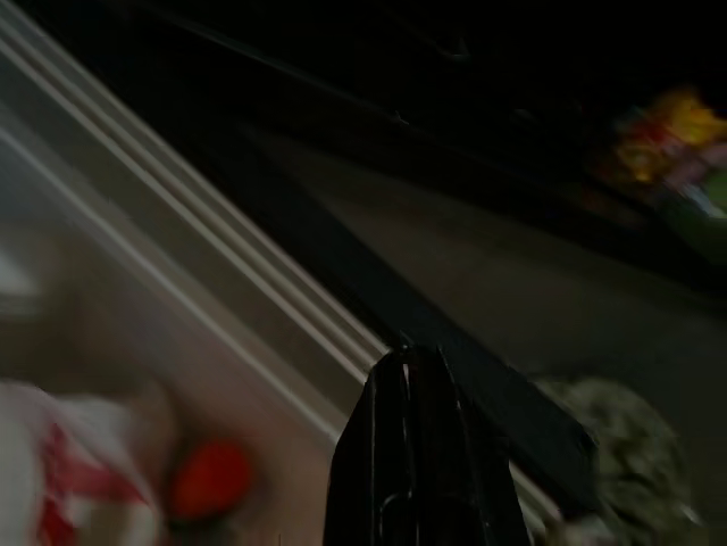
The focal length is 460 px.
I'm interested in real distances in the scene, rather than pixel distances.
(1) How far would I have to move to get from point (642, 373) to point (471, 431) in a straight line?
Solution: 1029 mm
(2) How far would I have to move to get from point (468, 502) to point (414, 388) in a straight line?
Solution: 25 mm
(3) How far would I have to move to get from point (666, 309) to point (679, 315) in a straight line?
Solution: 39 mm
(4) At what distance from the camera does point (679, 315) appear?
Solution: 877 mm
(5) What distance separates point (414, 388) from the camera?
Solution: 86 mm
